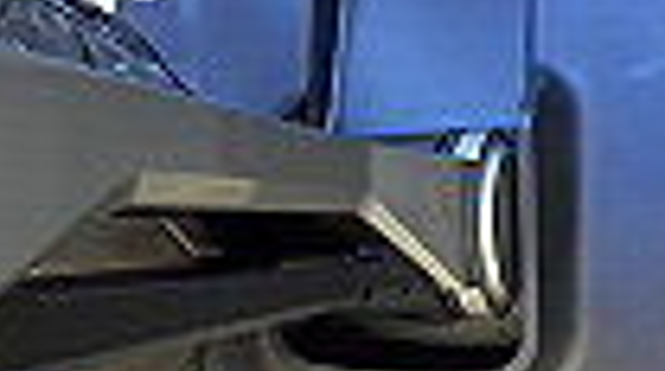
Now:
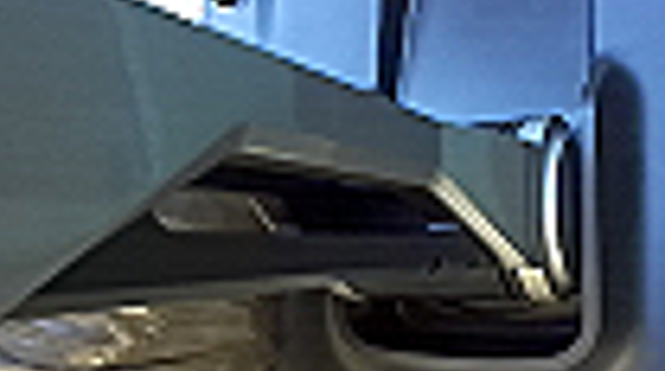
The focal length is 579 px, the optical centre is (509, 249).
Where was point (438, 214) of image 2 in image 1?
[368, 237]
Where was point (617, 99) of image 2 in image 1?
[554, 111]
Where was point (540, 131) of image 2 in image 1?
[476, 147]
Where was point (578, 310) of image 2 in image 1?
[518, 322]
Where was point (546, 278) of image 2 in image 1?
[482, 294]
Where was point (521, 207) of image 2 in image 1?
[456, 228]
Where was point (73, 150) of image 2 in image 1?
out of view
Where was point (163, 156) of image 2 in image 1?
[31, 226]
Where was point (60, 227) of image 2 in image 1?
out of view
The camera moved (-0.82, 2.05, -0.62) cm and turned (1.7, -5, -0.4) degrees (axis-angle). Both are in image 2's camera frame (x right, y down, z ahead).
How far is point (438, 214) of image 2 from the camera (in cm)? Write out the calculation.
In image 1: (368, 237)
Lens distortion: small
Without the rotation = (368, 237) rotated by (-1.7, 5, 0.4) degrees = (421, 253)
Shift in y = 253 - 214 = 39 px
Pixels from centre = 253 - 249 = 4 px
Depth = (focal length * move down - pixels from centre * move ahead) / shift = (579 * 2.05 - 4 * (-0.62)) / 39 = (1186.95 - (-2.48)) / 39 = 1189.43 / 39 = 30.5 cm
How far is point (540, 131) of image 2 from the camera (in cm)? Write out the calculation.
In image 1: (476, 147)
Lens distortion: small
Without the rotation = (476, 147) rotated by (-1.7, 5, 0.4) degrees = (527, 165)
Shift in y = 165 - 131 = 34 px
Pixels from centre = 165 - 249 = -84 px
Depth = (focal length * move down - pixels from centre * move ahead) / shift = (579 * 2.05 - (-84) * (-0.62)) / 34 = (1186.95 - 52.08) / 34 = 1134.87 / 34 = 33.4 cm
